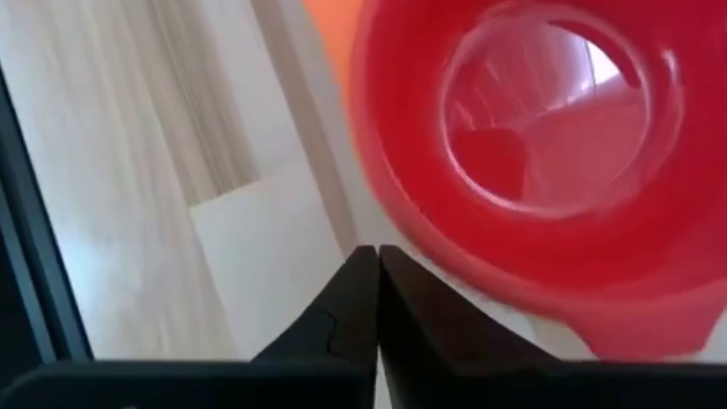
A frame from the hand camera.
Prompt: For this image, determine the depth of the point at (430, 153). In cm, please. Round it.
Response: 14 cm

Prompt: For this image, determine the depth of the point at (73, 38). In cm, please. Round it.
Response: 16 cm

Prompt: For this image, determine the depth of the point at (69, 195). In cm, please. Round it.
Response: 17 cm

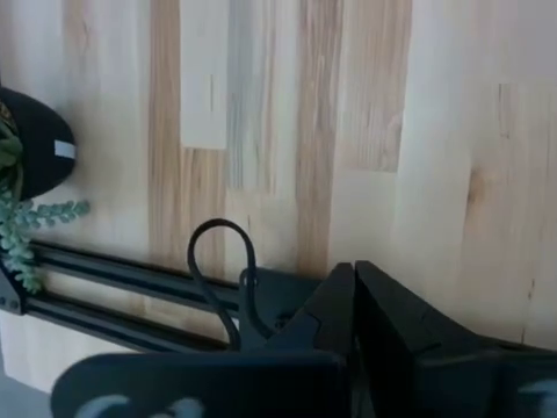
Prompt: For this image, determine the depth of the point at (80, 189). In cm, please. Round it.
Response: 36 cm

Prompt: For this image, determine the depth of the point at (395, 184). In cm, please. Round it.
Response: 25 cm

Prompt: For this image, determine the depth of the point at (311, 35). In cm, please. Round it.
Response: 25 cm

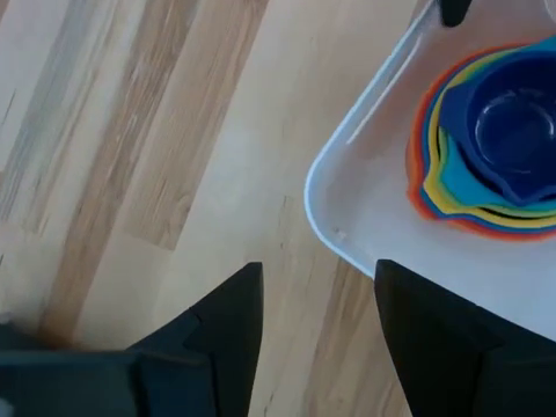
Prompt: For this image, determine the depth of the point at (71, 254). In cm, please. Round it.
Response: 25 cm

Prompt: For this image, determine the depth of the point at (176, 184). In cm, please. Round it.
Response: 24 cm

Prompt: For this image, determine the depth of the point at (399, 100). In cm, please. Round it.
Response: 24 cm

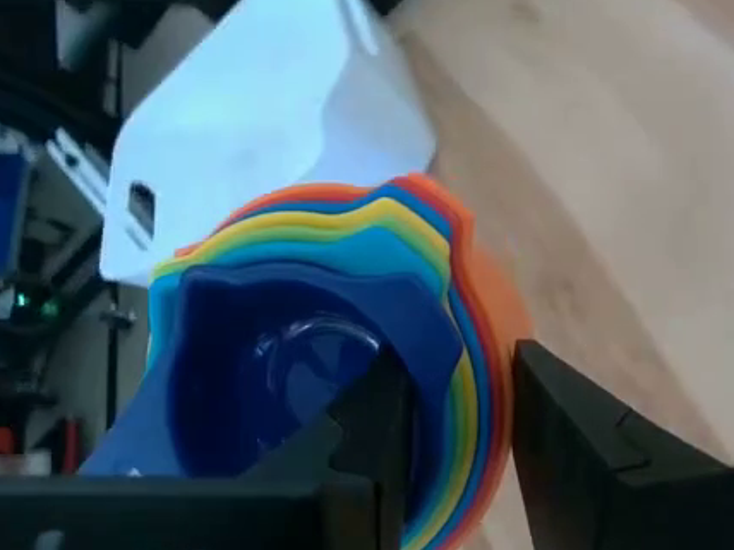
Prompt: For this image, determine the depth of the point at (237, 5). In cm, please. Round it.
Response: 33 cm

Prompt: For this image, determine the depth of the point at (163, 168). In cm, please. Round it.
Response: 39 cm

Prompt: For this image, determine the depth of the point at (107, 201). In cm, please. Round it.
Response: 36 cm

